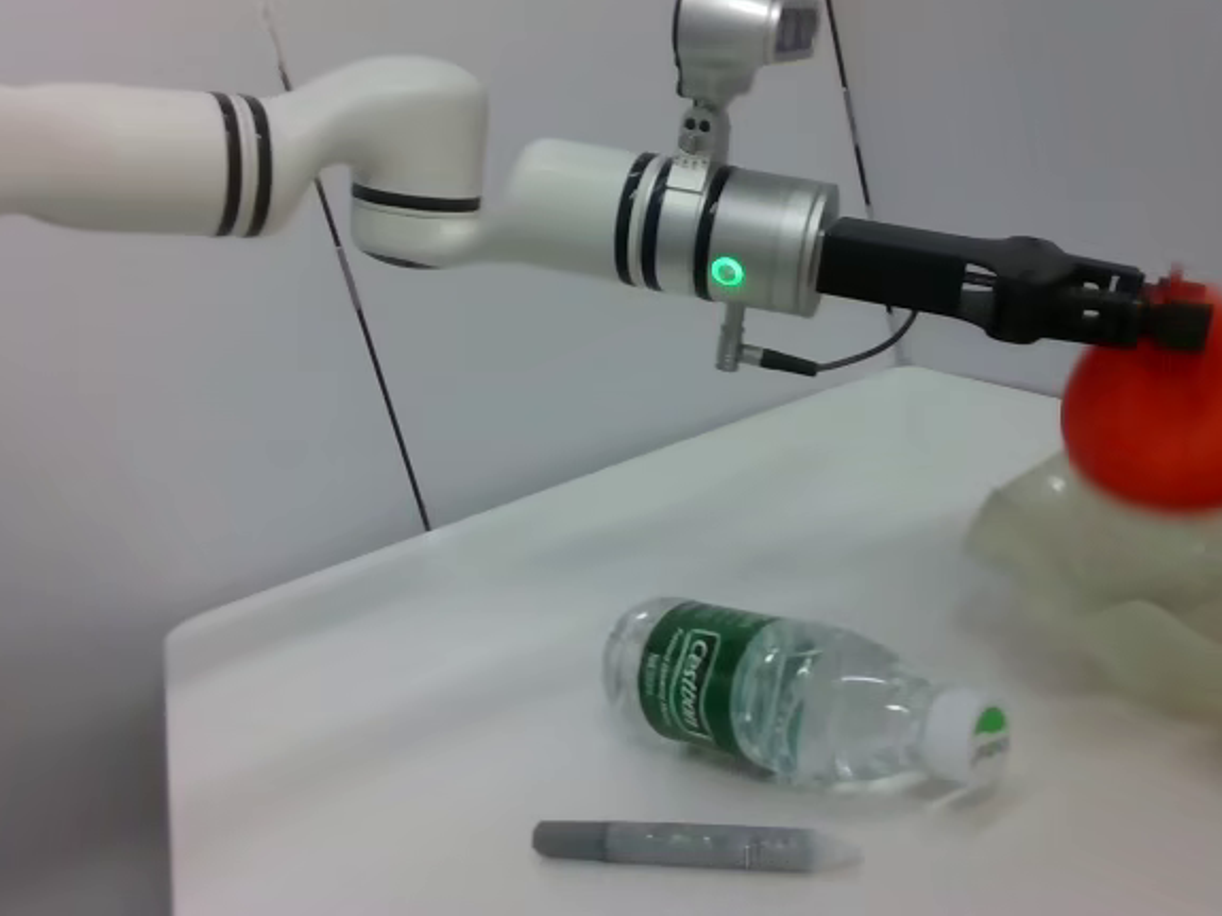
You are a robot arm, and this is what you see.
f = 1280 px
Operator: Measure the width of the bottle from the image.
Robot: The real width of the bottle is roughly 6.3 centimeters.
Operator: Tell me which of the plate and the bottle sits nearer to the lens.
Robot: In this photo, of the plate and the bottle, the one closer to the camera is the bottle.
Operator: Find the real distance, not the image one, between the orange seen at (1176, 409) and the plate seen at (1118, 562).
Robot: The orange and the plate are 14.1 centimeters apart.
